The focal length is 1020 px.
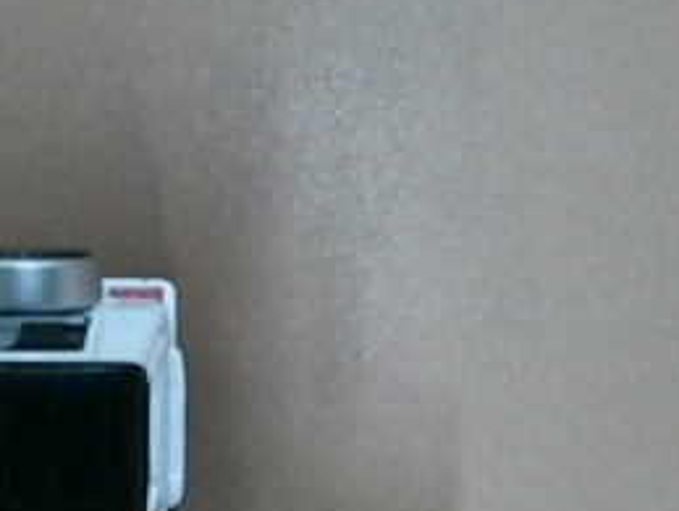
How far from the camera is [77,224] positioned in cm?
17.2

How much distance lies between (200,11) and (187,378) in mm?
64

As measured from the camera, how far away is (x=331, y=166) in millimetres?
180

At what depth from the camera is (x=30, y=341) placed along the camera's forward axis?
12.8 cm

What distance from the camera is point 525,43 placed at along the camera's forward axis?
0.185 meters

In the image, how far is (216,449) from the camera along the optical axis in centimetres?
18.0

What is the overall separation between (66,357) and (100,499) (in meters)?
0.018

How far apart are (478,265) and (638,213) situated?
3.0 cm

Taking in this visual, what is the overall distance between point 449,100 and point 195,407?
0.070 m

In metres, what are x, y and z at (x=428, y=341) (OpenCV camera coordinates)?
(0.015, 0.016, 0.185)

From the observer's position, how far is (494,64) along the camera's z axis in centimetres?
18.4

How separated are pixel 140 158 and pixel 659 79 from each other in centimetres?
9.2

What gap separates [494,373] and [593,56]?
0.058m

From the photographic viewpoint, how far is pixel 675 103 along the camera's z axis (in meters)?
0.190

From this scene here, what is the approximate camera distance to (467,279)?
0.609ft

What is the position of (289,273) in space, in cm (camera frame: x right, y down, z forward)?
(-0.9, 0.3, 18.0)

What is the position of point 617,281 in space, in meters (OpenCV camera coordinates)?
(0.048, 0.005, 0.191)

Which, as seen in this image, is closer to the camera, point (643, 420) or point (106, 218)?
point (106, 218)

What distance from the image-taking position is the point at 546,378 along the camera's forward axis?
0.189 metres
